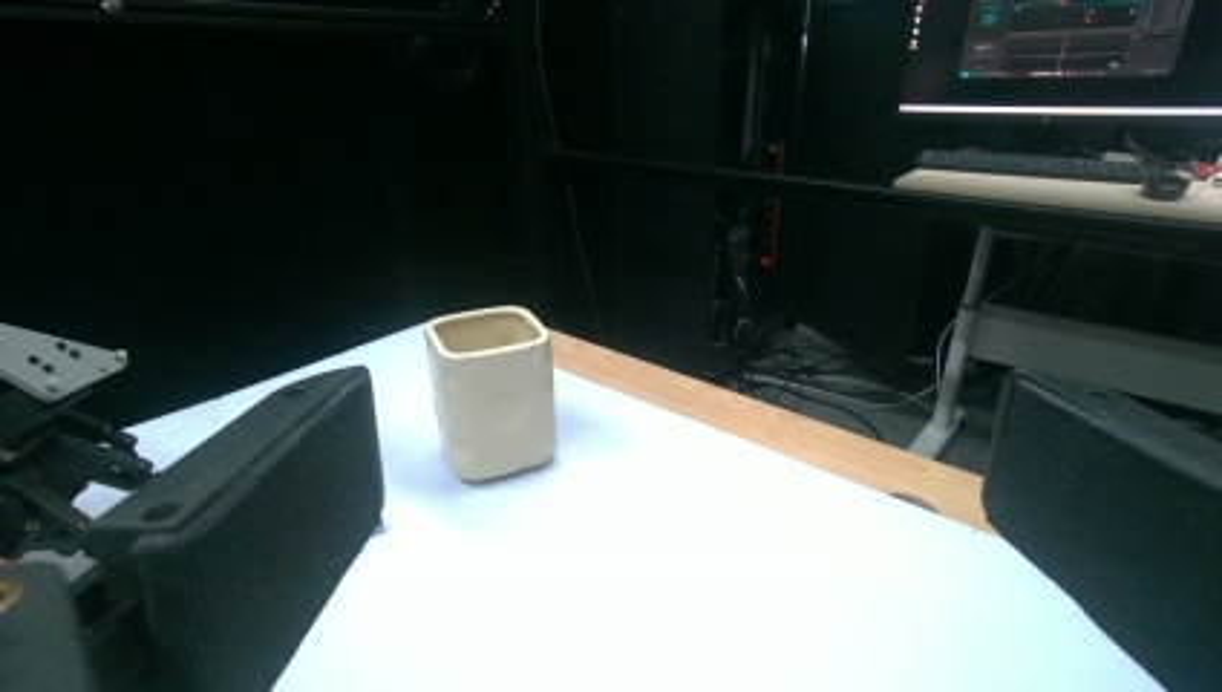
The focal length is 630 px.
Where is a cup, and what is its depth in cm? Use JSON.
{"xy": [491, 393], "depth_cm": 43.5}
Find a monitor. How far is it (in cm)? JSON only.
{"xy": [1076, 50], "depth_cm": 131.1}
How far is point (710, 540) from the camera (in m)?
0.41
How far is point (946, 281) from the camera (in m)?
1.86
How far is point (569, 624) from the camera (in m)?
0.35
